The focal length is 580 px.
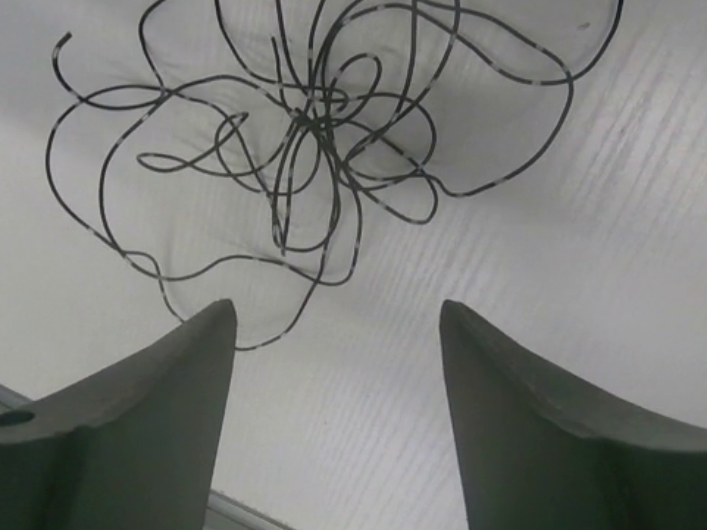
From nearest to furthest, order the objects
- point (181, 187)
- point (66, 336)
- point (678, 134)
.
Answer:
1. point (678, 134)
2. point (181, 187)
3. point (66, 336)

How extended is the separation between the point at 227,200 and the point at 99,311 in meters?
0.10

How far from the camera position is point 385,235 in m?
0.22

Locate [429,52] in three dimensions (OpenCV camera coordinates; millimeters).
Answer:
(26, -73, 194)

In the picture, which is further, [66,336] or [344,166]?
[66,336]

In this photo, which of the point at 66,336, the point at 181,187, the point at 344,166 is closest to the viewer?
the point at 344,166

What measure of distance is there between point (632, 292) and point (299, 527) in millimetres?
194

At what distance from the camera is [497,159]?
201 millimetres

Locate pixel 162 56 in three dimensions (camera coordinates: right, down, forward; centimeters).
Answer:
(-7.4, -8.1, 21.9)

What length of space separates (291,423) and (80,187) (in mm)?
143

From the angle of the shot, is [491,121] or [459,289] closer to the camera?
[491,121]

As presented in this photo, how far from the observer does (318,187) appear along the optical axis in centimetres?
22.1

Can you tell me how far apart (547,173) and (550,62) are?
37 mm

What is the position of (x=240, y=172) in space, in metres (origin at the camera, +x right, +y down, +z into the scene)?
(-0.045, -0.037, 0.228)

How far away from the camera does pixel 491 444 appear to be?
10.1 cm

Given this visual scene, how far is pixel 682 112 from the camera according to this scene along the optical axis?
18.1cm

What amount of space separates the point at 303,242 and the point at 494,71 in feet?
0.32

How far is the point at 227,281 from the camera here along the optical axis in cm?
24.7

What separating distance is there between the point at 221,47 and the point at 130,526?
0.590 ft

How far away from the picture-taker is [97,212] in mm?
253

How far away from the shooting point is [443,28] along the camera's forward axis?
19.0cm

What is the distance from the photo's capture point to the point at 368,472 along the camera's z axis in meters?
0.26

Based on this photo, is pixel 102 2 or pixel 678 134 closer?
pixel 678 134
